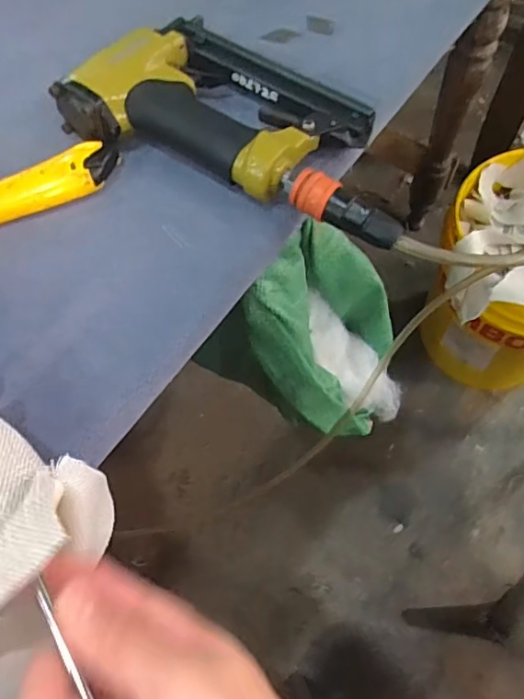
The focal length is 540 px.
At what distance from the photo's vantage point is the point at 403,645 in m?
0.932

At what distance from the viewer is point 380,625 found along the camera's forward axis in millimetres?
967

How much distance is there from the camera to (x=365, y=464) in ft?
3.645

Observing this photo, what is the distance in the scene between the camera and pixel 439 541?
103.6cm

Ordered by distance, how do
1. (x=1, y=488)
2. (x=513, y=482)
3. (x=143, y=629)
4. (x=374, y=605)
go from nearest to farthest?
(x=143, y=629) → (x=1, y=488) → (x=374, y=605) → (x=513, y=482)

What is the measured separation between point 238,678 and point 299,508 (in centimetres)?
86.8

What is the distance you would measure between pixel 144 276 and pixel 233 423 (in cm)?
80.5

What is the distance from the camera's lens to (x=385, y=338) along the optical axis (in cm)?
66.8

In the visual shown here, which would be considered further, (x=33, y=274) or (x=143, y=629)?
(x=33, y=274)

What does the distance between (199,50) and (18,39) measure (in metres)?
0.178

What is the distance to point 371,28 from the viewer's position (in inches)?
17.97

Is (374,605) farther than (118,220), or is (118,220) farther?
(374,605)

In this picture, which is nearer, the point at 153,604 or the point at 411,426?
the point at 153,604

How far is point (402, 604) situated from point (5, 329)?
2.896 feet

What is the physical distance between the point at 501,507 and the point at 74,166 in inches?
39.22

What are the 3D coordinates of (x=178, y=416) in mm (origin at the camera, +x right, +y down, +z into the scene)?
(-171, 137, 1120)

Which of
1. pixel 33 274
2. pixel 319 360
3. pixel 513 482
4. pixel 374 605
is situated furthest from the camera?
pixel 513 482

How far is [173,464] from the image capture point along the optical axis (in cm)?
108.2

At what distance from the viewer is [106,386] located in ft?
1.076

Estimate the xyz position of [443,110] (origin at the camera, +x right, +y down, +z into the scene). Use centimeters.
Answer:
(34.9, -45.9, 104.8)

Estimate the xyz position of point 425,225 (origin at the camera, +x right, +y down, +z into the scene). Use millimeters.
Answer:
(399, -302, 1331)

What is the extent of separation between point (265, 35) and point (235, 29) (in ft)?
0.091

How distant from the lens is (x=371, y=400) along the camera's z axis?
0.680 meters
